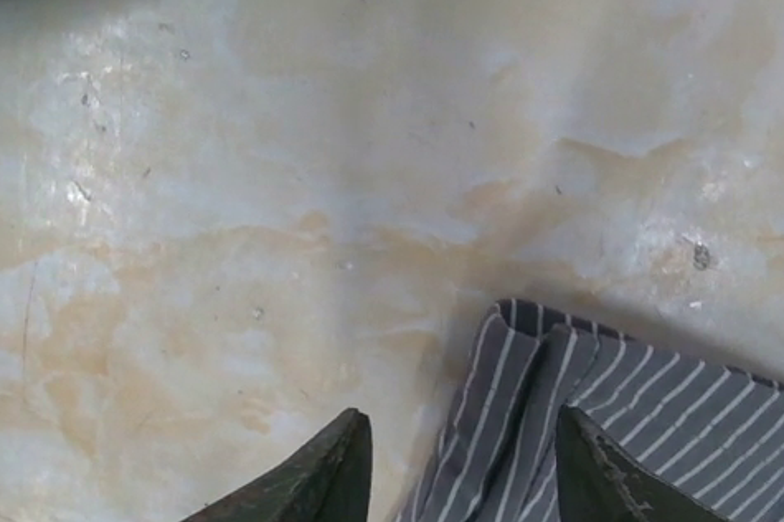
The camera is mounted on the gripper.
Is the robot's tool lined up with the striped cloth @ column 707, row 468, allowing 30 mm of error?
No.
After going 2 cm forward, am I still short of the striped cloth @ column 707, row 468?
No.
